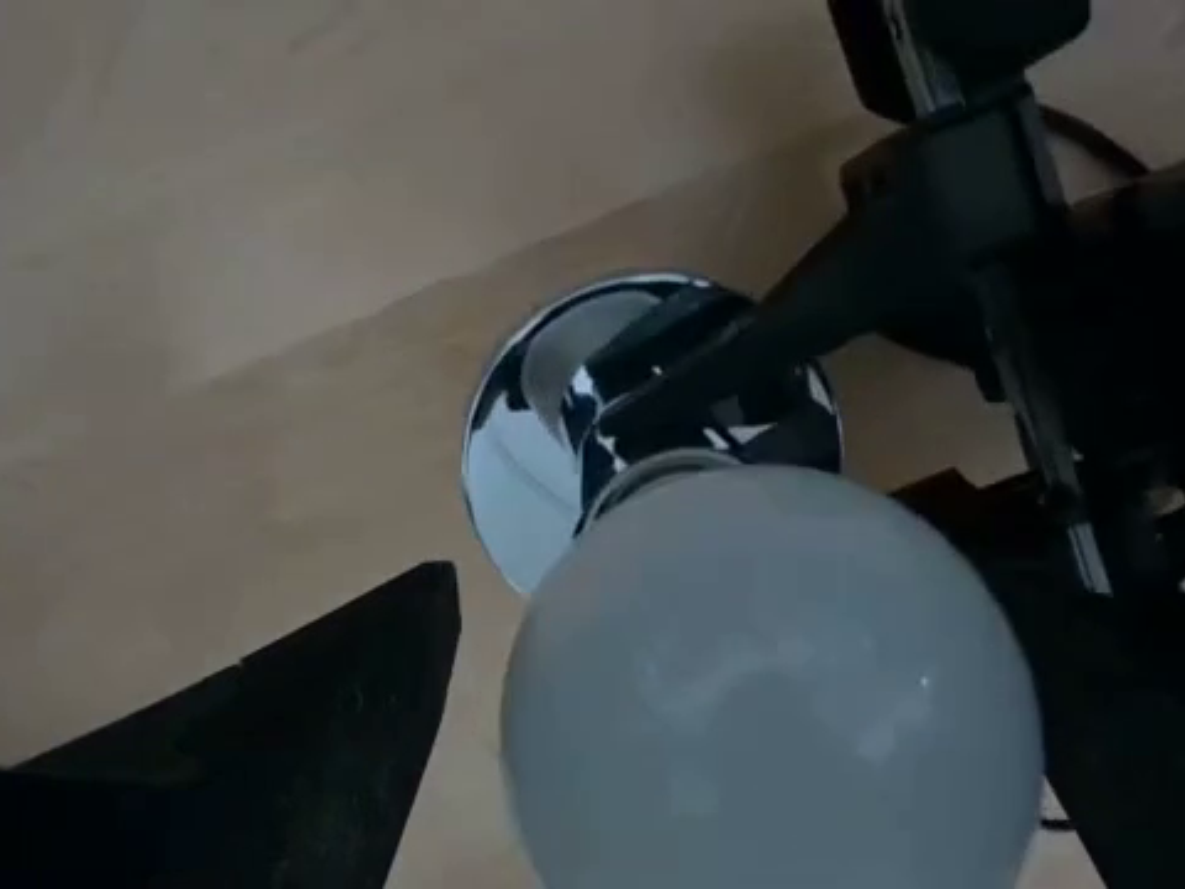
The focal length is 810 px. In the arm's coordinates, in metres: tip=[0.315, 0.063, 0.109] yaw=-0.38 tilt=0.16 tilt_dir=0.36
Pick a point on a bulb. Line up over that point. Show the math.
Bulb: at (773, 717)
Where the gripper would land: (723, 586)
Offset right in the image ≈ -0.001 m
Offset up in the image ≈ 0.000 m
Image right, in the arm's axes = (cos(yaw), sin(yaw)) = (cos(-0.38), sin(-0.38)) = (0.929, -0.371)
Image up, in the arm's axes = (-sin(yaw), cos(yaw)) = (0.371, 0.929)
Move = offset right × image right + offset up × image up = -0.001 × (0.929, -0.371) + 0.000 × (0.371, 0.929) = (-0.001, 0.000) m
Target = tip + move = (0.315, 0.063) + (-0.001, 0.000) = (0.314, 0.063) m
Length of the move = √((-0.001)² + 0.000²) = 0.001 m
Lined up before moving (within 0.02 m)? 0.001 < 0.02, so yes
